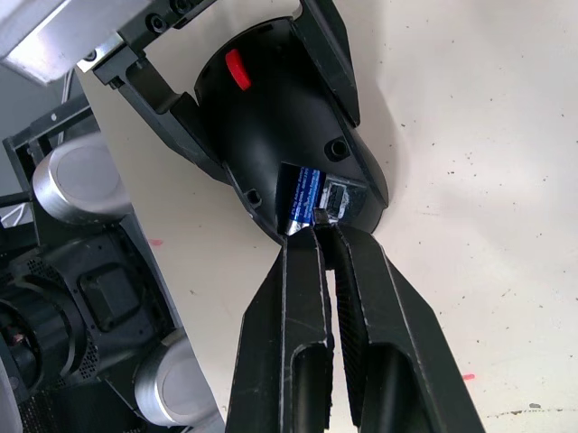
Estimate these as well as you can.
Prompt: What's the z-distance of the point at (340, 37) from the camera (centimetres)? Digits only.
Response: 12.4

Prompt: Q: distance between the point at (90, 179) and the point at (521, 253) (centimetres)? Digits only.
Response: 36.6

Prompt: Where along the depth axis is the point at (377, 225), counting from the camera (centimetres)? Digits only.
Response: 16.3

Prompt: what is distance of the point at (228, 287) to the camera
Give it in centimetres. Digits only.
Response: 19.3

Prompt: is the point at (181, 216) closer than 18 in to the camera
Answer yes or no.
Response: Yes.

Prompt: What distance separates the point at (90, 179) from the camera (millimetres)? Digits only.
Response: 354

